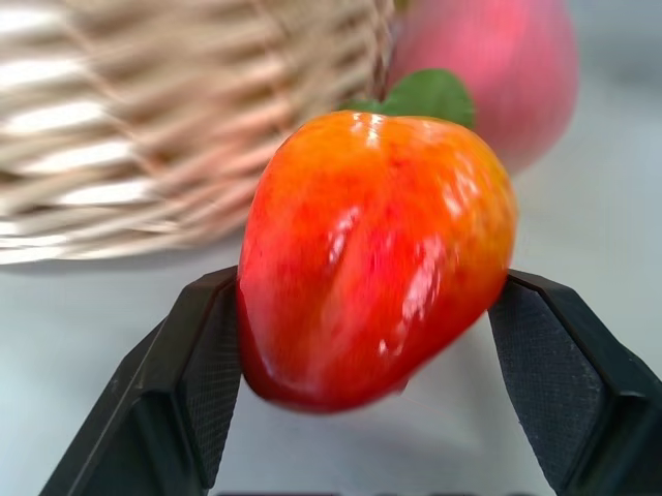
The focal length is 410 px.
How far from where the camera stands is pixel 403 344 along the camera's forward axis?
0.070 m

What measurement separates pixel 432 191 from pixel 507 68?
7.1 cm

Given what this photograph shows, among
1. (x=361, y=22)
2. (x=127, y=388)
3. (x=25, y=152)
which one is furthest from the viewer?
(x=361, y=22)

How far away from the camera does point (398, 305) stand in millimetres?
69

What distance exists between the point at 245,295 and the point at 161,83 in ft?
0.146

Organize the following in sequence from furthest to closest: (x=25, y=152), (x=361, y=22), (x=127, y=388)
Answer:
(x=361, y=22)
(x=25, y=152)
(x=127, y=388)

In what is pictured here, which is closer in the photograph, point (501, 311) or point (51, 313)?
point (501, 311)

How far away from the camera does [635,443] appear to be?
0.199ft

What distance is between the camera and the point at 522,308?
3.25 inches

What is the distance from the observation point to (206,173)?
0.100 meters

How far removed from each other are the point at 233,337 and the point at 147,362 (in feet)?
0.067

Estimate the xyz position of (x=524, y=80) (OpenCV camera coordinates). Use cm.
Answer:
(5.8, -5.0, 12.2)

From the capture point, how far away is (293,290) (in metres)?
0.072

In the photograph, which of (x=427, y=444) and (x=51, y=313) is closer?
(x=427, y=444)

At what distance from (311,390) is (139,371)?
2.8 centimetres

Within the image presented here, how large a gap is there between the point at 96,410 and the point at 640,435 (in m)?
0.080

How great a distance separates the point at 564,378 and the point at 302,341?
0.149ft

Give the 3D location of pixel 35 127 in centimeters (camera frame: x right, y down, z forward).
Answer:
(-5.6, -2.3, 7.8)

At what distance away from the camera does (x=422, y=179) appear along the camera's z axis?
0.242 feet

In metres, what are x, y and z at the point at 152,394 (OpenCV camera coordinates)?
(-0.026, 0.022, 0.060)

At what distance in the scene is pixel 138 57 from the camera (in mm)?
75

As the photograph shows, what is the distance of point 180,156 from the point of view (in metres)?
0.093
